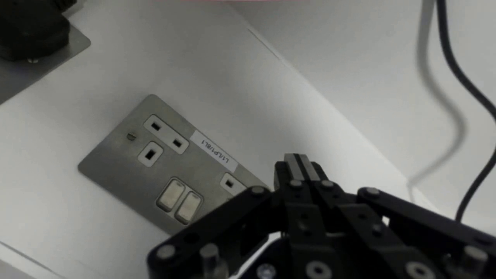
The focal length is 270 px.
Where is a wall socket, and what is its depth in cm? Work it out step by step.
Location: (157, 164)
Edges: (141, 214), (205, 136)
Size in the image = √((205 − 141)² + (214 − 136)²) = 101 px
True size ≈ 8.5 cm
Depth = focal length × true size / size in the image = 270 × 8.5 / 101 = 22.7 cm
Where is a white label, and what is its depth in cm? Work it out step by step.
Location: (198, 138)
Edges: (193, 134), (236, 168)
Size in the image = √((236 − 193)² + (168 − 134)²) = 55 px
True size ≈ 5.1 cm
Depth = focal length × true size / size in the image = 270 × 5.1 / 55 = 25.0 cm
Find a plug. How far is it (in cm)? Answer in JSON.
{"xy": [35, 27], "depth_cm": 17.5}
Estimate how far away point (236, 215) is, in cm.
10.2
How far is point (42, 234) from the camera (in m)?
0.160
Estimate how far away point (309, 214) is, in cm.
9.5
